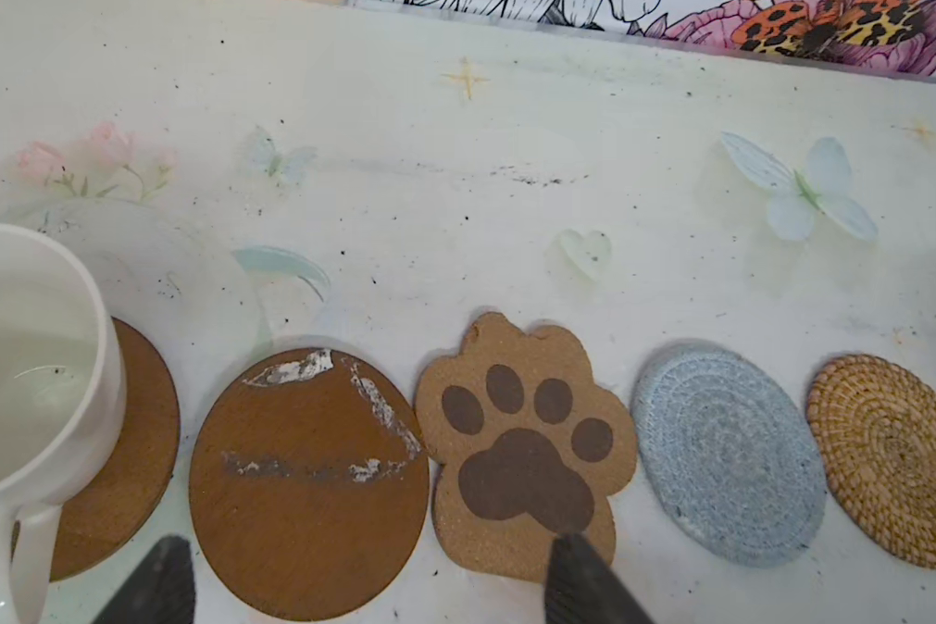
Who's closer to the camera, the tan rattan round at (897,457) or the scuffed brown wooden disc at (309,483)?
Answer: scuffed brown wooden disc
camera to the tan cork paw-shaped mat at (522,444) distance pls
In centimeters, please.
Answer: 31.1
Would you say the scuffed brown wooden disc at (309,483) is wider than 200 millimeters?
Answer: No
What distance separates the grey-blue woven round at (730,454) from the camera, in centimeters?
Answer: 32.9
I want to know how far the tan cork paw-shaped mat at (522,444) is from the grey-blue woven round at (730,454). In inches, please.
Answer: 4.6
